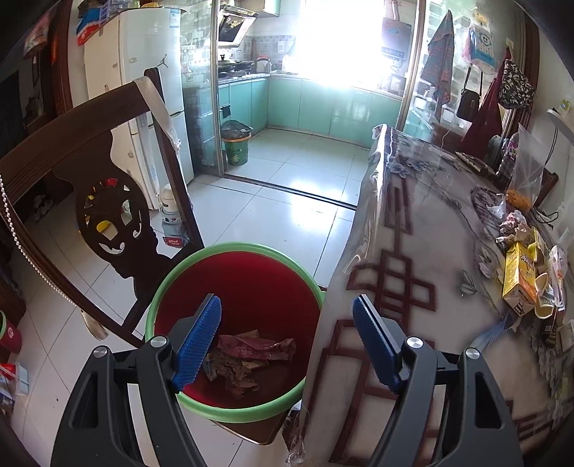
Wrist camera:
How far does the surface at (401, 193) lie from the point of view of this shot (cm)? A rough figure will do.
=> 34 cm
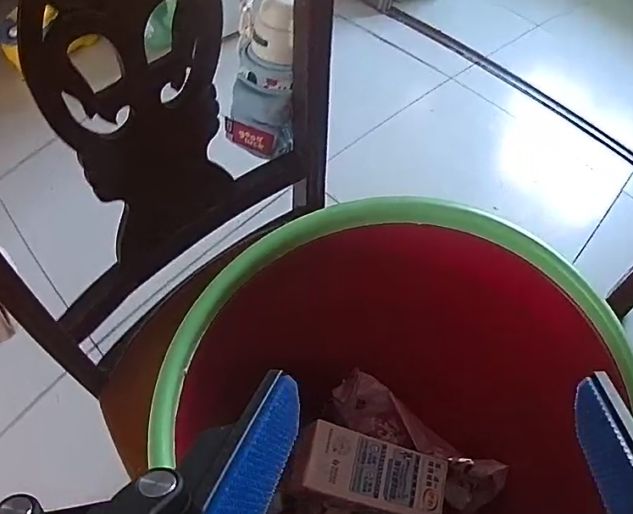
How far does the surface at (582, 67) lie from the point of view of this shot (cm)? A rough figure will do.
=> 156 cm
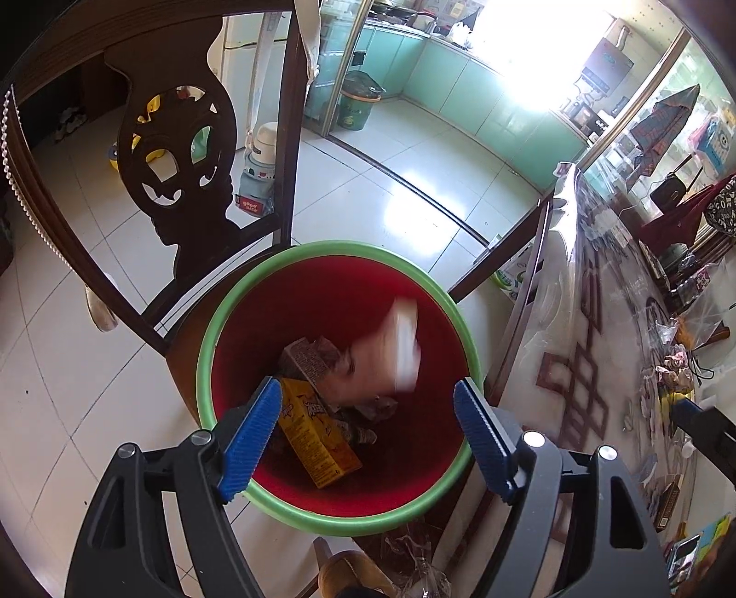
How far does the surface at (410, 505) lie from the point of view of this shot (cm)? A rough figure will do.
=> 17 cm
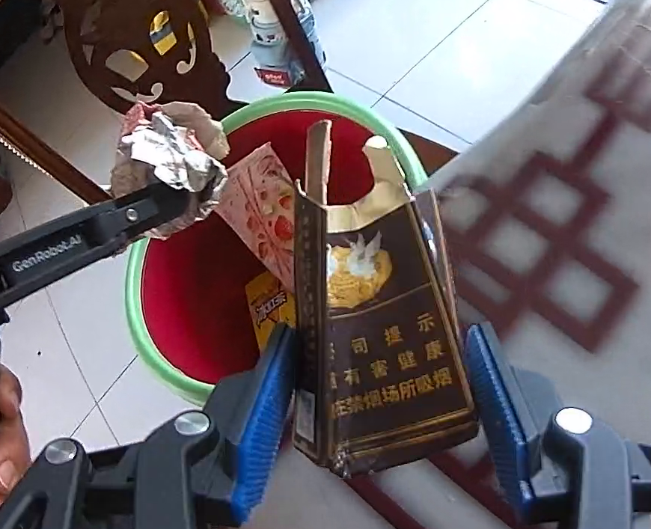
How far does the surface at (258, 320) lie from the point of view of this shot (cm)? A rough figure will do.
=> 46 cm
